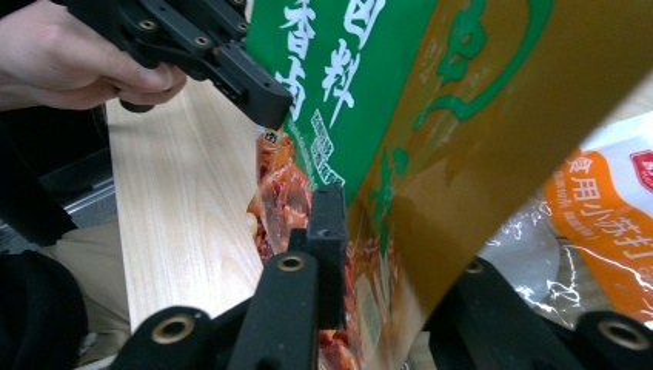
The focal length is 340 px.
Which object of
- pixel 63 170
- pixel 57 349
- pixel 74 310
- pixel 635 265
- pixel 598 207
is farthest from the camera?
pixel 63 170

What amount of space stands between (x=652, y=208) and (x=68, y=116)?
4.010 ft

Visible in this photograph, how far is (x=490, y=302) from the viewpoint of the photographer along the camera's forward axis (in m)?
0.06

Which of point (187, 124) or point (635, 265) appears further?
point (187, 124)

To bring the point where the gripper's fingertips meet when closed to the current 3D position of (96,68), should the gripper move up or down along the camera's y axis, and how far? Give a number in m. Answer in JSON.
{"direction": "up", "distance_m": 0.072}

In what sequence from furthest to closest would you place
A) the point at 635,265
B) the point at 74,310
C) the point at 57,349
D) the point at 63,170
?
the point at 63,170 > the point at 74,310 > the point at 57,349 > the point at 635,265

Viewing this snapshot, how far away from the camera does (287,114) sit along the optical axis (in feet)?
0.52

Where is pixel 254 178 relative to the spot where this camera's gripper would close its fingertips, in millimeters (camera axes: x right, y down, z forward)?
(-65, -15, 152)

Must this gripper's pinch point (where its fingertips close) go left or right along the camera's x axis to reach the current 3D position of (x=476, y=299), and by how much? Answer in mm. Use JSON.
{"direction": "right", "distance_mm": 19}

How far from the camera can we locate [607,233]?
0.15m

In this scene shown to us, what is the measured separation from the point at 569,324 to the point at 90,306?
395mm

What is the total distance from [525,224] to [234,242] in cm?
17.8

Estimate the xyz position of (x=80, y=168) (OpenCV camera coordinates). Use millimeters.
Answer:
(-871, -62, 1182)

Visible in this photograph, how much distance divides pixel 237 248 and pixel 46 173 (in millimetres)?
1160

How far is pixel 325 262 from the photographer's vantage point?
7.8 centimetres

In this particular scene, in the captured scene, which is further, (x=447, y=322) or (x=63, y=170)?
(x=63, y=170)

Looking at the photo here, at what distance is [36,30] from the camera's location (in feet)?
0.55

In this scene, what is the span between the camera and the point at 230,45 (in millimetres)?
155

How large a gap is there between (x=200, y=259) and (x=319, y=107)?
0.15 metres

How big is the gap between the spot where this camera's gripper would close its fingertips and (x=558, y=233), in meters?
0.12

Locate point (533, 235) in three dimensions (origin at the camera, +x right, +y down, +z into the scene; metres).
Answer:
(0.103, 0.024, 0.164)

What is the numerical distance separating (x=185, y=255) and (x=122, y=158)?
0.14 m

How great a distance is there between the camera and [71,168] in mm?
1161

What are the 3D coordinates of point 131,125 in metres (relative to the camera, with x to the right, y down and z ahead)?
(-0.197, -0.062, 0.338)

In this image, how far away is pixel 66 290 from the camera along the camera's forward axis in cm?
31.7

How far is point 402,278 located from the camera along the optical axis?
0.254ft

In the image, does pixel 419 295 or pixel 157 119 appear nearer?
pixel 419 295
